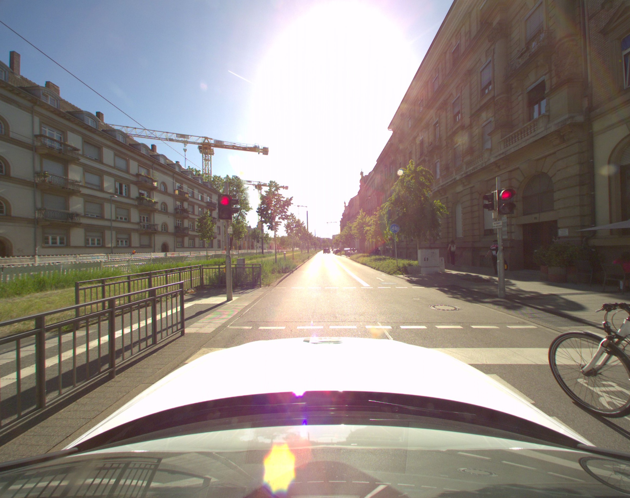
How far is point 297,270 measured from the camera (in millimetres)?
17020

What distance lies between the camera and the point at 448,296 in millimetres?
7623

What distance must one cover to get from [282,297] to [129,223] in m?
33.1

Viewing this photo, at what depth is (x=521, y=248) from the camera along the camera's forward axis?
12912 millimetres

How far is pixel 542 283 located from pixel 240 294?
1103cm

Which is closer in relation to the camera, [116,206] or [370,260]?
[370,260]

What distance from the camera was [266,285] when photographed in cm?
991

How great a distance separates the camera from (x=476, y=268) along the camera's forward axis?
14.6 meters

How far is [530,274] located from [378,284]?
7487mm

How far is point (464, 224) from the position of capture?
695 inches

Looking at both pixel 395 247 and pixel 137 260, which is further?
pixel 395 247

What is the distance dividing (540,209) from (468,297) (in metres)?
8.42

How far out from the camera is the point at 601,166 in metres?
8.87

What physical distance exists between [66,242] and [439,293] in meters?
32.6

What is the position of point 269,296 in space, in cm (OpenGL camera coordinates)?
(-166, -157, -779)

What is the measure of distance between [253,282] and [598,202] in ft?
45.2

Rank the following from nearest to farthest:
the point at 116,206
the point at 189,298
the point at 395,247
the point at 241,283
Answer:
1. the point at 189,298
2. the point at 241,283
3. the point at 116,206
4. the point at 395,247

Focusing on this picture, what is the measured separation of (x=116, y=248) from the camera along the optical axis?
28.5 m

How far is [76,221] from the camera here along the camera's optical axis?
77.3 feet

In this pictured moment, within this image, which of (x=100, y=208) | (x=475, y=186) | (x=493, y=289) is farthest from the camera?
(x=100, y=208)

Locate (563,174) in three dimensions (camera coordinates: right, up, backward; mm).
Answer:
(10401, 3076, -10058)

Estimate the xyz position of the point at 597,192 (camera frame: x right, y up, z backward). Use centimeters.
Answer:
(1063, 206, -900)

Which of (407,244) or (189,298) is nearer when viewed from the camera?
(189,298)
